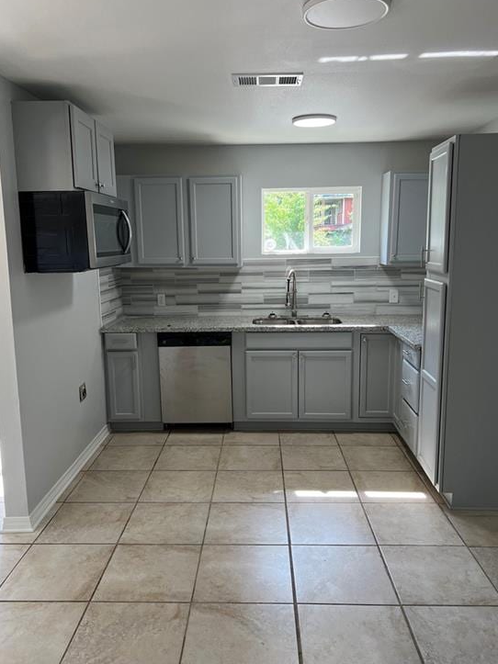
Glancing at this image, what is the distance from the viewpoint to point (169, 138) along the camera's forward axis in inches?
154

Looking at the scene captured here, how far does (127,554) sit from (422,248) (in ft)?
10.3

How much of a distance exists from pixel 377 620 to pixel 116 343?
267cm

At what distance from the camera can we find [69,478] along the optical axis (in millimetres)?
3213

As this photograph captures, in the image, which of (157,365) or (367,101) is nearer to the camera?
(367,101)

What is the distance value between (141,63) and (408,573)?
2.65m

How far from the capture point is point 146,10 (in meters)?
1.77

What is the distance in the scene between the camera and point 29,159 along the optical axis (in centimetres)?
258

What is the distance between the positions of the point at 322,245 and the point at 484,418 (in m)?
2.20

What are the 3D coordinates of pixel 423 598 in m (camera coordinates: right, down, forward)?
(0.74, 1.14, 2.15)

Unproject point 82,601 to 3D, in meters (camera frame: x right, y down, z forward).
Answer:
(-0.72, 1.16, 2.16)

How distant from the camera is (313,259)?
440 cm

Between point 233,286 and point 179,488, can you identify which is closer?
point 179,488

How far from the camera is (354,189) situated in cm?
433

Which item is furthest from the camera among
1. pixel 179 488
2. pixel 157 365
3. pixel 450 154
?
pixel 157 365

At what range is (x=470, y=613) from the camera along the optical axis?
2.06 meters

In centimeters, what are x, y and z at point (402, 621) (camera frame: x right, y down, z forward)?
(62, 117, 202)

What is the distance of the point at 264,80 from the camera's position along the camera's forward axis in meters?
2.51

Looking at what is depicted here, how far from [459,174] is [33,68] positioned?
2.13 m

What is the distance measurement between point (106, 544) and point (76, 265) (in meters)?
1.45

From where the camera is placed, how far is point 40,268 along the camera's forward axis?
2.64 m

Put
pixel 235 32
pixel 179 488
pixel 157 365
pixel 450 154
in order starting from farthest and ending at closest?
pixel 157 365
pixel 179 488
pixel 450 154
pixel 235 32

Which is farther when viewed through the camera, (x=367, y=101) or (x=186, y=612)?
(x=367, y=101)
